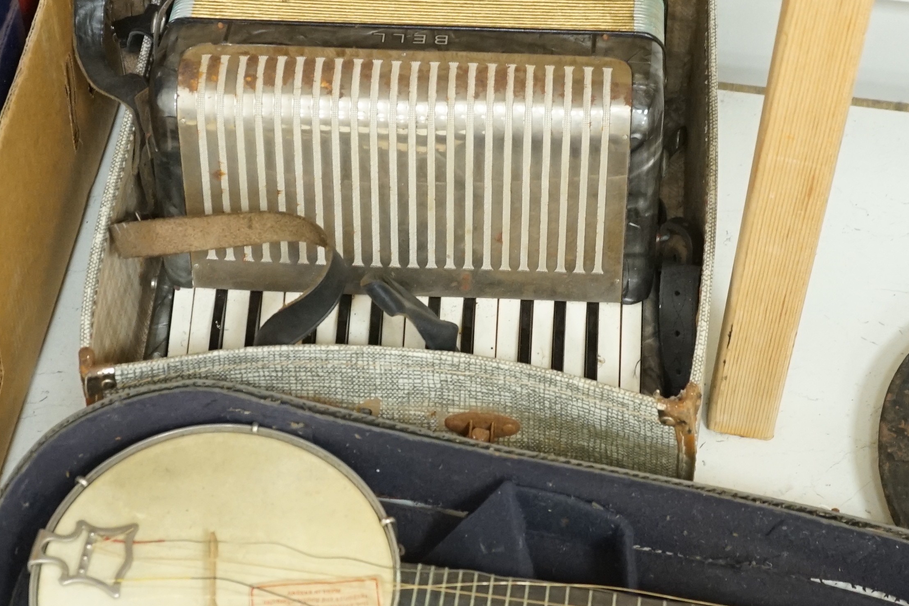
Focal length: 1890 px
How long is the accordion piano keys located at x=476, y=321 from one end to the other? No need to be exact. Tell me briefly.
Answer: Best guess, 282 mm.
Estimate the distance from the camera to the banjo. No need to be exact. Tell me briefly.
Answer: Around 978 mm.
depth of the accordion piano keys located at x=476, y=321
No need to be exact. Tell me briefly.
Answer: Looks like 1147 mm.
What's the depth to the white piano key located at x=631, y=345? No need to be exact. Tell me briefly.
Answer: About 1136 mm.
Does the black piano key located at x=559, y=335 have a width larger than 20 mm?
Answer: no
